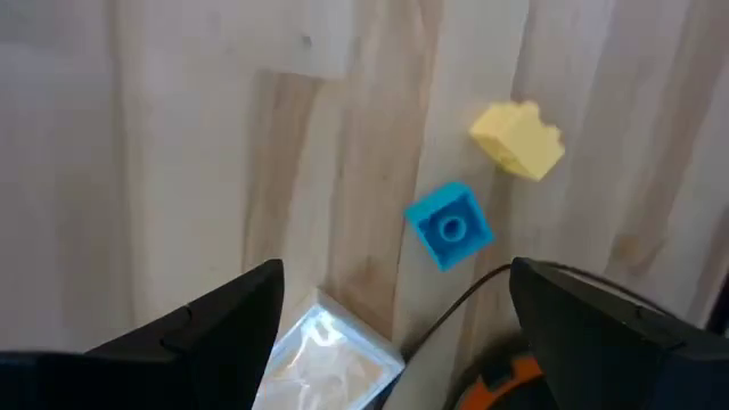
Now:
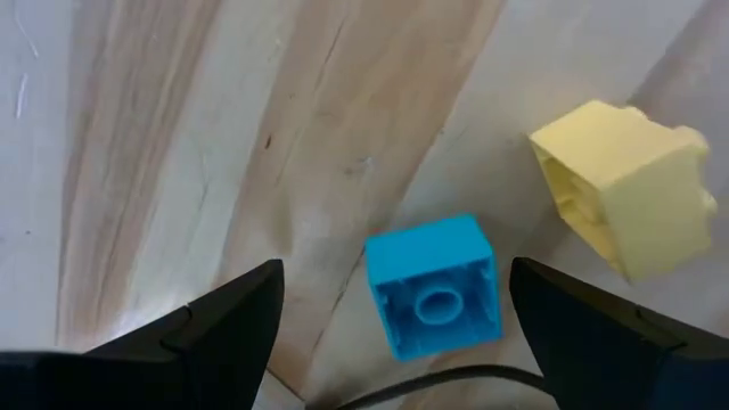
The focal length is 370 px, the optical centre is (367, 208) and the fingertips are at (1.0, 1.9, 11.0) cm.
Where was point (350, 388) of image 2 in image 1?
[422, 326]
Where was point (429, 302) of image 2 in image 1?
[447, 227]
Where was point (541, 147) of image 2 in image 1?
[477, 134]
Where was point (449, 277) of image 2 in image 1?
[452, 209]
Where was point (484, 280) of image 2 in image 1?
[471, 205]
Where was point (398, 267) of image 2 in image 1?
[424, 212]
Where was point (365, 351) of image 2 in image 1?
[425, 289]
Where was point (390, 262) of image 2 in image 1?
[420, 210]
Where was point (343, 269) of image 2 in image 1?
[396, 235]
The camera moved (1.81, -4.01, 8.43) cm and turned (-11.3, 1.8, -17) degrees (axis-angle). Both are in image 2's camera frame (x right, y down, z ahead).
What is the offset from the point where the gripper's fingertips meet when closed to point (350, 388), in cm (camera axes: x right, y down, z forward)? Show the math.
Same point in image 1: (422, 326)
Lens distortion: small
Without the rotation = (422, 326) rotated by (11.3, -1.8, 17) degrees = (383, 259)
Parallax in y = 259 - 388 = -129 px
Pixels from centre = 259 - 208 = 51 px
Depth = (focal length × move down - pixels from centre × move ahead) / parallax = (370 × (-4.01) - 51 × 8.43) / (-129) = (-1483.7 - 429.93) / (-129) = -1913.63 / (-129) = 14.8 cm
Right of the camera = (x - centre x) × depth / focal length = (350 - 367) × 14.8 / 370 = -0.7 cm
Down from the camera = (y - centre y) × depth / focal length = (388 - 208) × 14.8 / 370 = 7.2 cm
From the fingertips = (right, down, depth) - fingertips = (-0.7, 7.2, 14.8) - (1.0, 1.9, 11.0) = (-1.7, 5.3, 3.8) cm
Between the fingers? no
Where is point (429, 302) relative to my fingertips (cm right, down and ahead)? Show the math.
Same point in image 1: (447, 227)
Lens distortion: small
Without the rotation = (447, 227) rotated by (11.3, -1.8, 17) degrees = (437, 176)
Parallax in y = 176 - 302 = -126 px
Pixels from centre = 176 - 208 = -32 px
Depth = (focal length × move down - pixels from centre × move ahead) / parallax = (370 × (-4.01) - (-32) × 8.43) / (-126) = (-1483.7 - (-269.76)) / (-126) = -1213.94 / (-126) = 9.6 cm
Right of the camera = (x - centre x) × depth / focal length = (429 - 367) × 9.6 / 370 = 1.6 cm
Down from the camera = (y - centre y) × depth / focal length = (302 - 208) × 9.6 / 370 = 2.4 cm
From the fingertips = (right, down, depth) - fingertips = (1.6, 2.4, 9.6) - (1.0, 1.9, 11.0) = (0.6, 0.5, -1.4) cm
Between the fingers? yes
